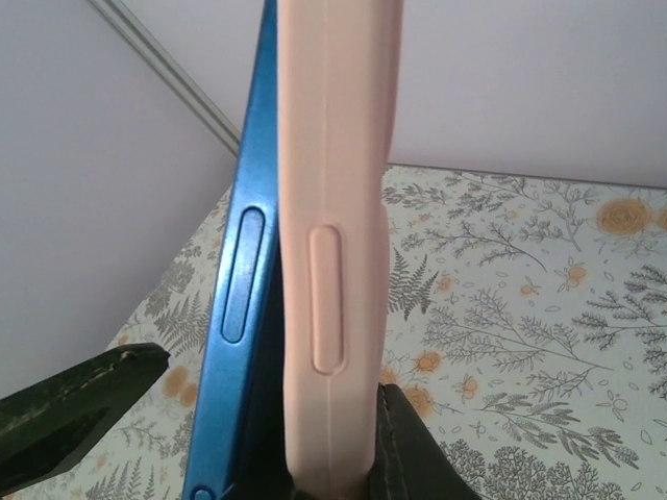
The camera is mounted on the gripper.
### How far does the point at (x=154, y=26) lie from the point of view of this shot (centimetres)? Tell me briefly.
65.9 centimeters, roughly.

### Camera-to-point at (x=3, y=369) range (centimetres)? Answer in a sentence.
The camera is 66.4 centimeters from the point at (x=3, y=369).

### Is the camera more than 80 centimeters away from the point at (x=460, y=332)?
Nope.

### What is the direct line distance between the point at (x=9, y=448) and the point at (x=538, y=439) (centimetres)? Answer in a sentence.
My estimate is 32.8 centimeters.

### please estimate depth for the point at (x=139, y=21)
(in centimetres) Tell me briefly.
Around 67.2 centimeters.

